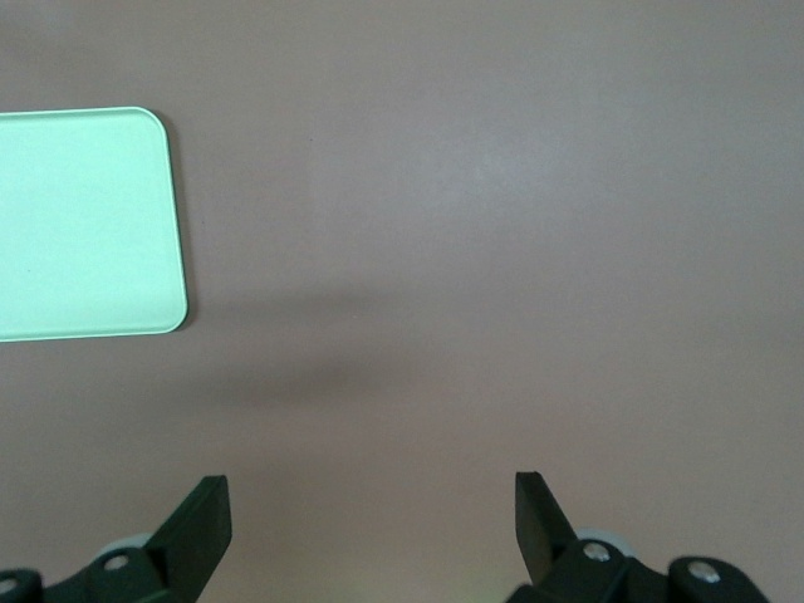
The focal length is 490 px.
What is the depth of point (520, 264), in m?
0.589
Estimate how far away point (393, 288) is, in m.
0.594
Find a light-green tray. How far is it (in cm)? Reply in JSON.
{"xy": [91, 250], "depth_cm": 58.2}
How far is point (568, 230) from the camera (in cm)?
58.2
